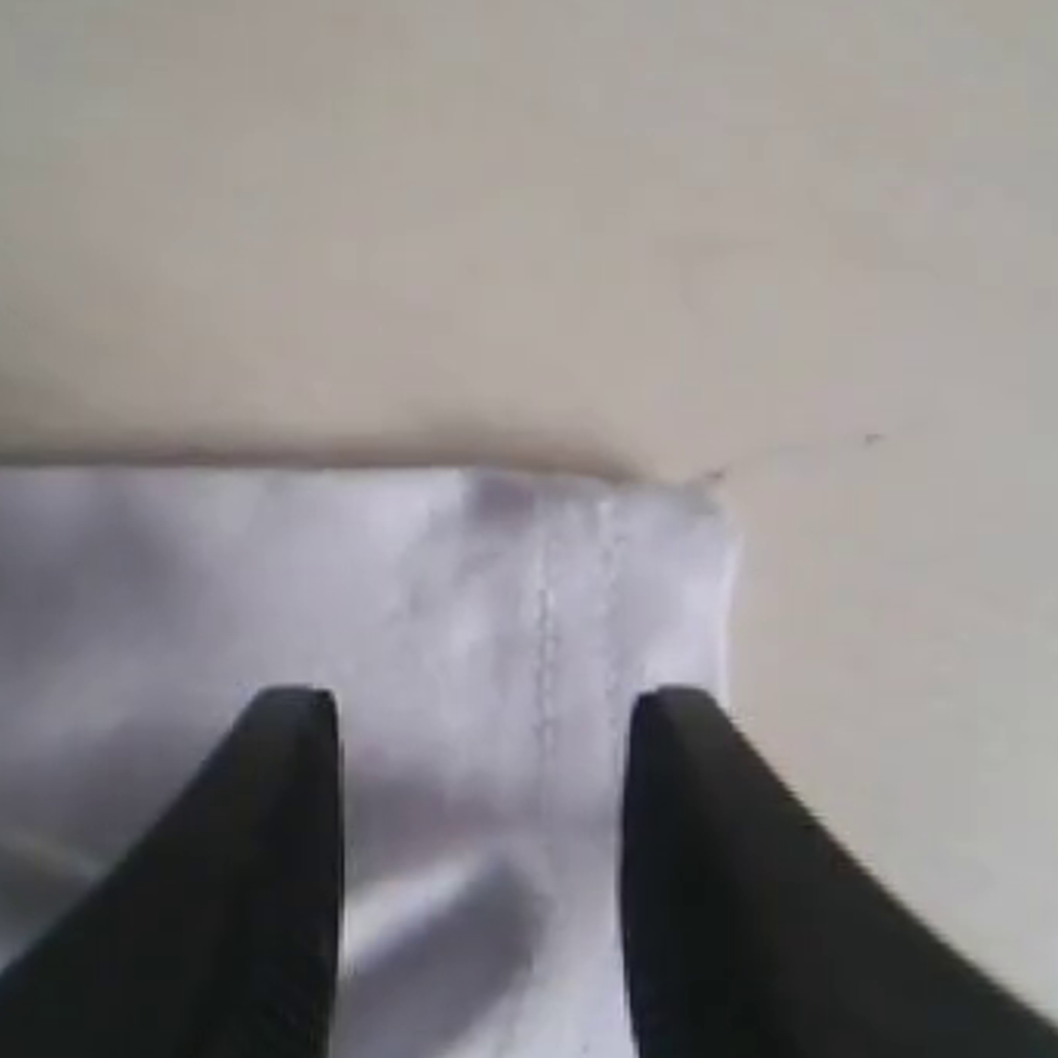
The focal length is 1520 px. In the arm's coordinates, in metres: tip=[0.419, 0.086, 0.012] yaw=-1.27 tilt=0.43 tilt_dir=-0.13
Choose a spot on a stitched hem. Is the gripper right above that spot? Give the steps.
Stitched hem: pixel (560, 591)
Where the gripper would land: (404, 709)
Error right in the image ~ 0.016 m
Error up in the image ~ 0.011 m
Image right, in the arm's axes = (cos(yaw), sin(yaw)) = (cos(-1.27), sin(-1.27)) = (0.296, -0.955)
Image up, in the arm's axes = (-sin(yaw), cos(yaw)) = (0.955, 0.296)
Move = error right * image right + error up * image up = 0.016 * (0.296, -0.955) + 0.011 * (0.955, 0.296) = (0.015, -0.012) m
Target = tip + move = (0.419, 0.086) + (0.015, -0.012) = (0.434, 0.074) m
Distance to move = sqrt(0.015**2 + (-0.012)**2) = 0.019 m
Lined up (within 0.02 m)? 0.019 < 0.02, so yes
